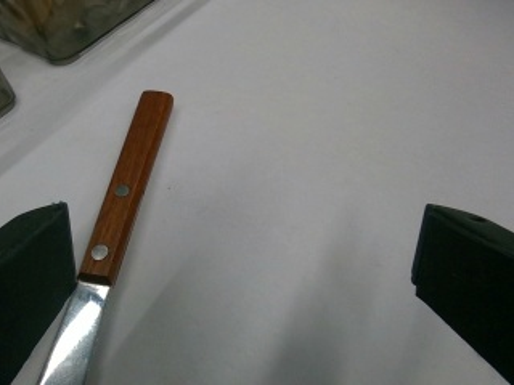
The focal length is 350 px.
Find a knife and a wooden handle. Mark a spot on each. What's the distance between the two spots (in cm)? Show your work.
Knife: at (68, 360), depth ≈ 11.2 cm
Wooden handle: at (100, 268), depth ≈ 12.3 cm
Gap in the image plane ≈ 2.8 cm
Depth gap = 12.3 - 11.2 = 1.1 cm
Distance = √(gap in the image plane² + depth gap²) = √(2.8² + 1.1²) = 3.0 cm
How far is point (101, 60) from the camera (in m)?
0.203
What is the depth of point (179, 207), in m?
0.148
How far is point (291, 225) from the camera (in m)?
0.143
